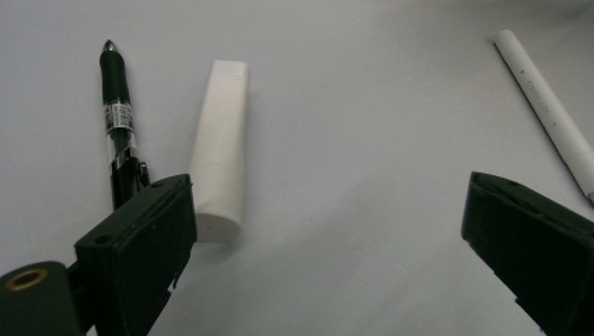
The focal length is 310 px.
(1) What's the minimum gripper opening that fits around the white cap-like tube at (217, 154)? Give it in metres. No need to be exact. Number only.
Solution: 0.02
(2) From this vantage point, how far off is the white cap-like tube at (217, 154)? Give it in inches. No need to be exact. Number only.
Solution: 5
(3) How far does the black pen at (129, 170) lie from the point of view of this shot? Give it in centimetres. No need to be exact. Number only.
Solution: 13
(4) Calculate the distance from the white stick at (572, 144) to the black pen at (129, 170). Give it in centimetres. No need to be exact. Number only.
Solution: 23
